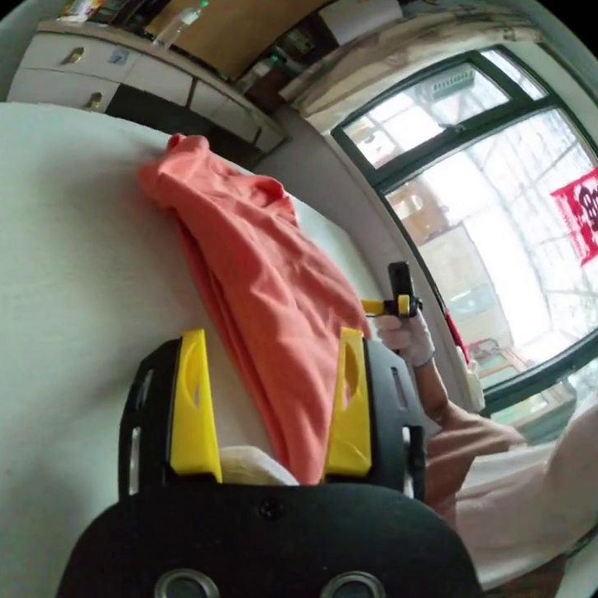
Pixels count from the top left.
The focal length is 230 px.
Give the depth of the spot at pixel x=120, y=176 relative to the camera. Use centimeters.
14.7 cm
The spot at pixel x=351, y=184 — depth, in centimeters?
104.2 cm
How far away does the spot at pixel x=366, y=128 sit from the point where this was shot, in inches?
51.5 in
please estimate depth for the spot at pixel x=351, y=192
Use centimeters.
104.3 cm
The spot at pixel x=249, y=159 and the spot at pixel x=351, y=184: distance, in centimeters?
63.4 cm
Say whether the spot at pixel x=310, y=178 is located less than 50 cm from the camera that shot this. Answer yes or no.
no
